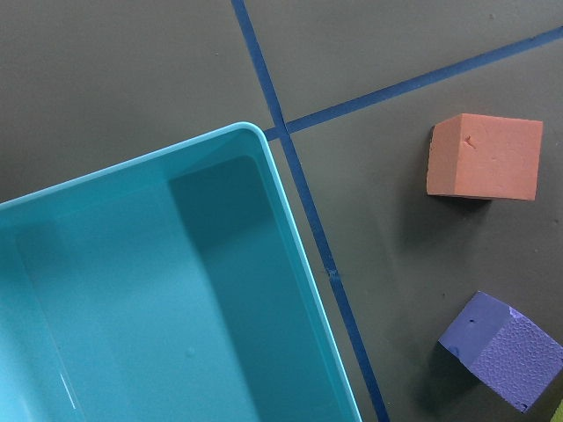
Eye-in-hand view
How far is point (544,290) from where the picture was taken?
0.374 meters
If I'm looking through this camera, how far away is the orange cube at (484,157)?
0.304 meters
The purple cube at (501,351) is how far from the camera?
0.315 meters
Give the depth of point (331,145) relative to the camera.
0.358 meters
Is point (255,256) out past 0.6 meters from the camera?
nope
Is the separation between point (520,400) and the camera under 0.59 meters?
yep
